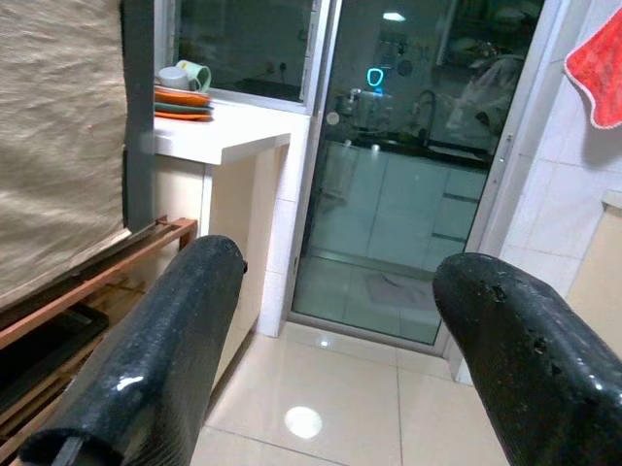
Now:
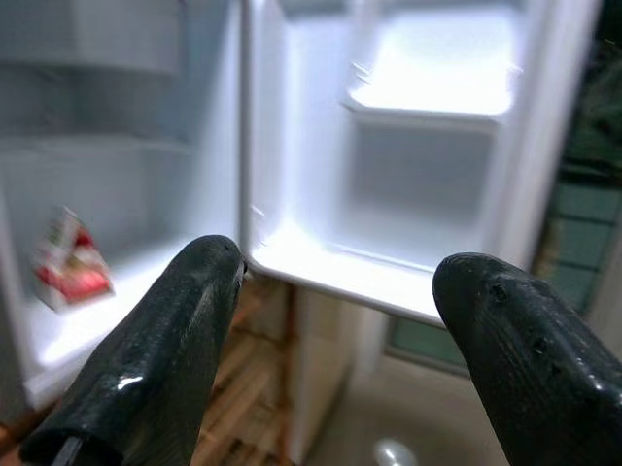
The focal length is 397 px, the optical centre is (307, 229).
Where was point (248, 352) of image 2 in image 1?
hidden
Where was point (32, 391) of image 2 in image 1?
out of view
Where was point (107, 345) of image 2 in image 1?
on the gripper
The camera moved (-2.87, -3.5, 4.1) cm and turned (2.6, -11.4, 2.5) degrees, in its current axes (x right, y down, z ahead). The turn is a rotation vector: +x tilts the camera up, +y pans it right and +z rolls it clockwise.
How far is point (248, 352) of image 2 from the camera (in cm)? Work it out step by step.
Same point in image 1: hidden, so can't triangulate
Depth by eye ≈ 72.5 cm
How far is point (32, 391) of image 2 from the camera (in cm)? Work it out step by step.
Same point in image 1: out of view, so can't triangulate
Depth by eye ≈ 35.2 cm
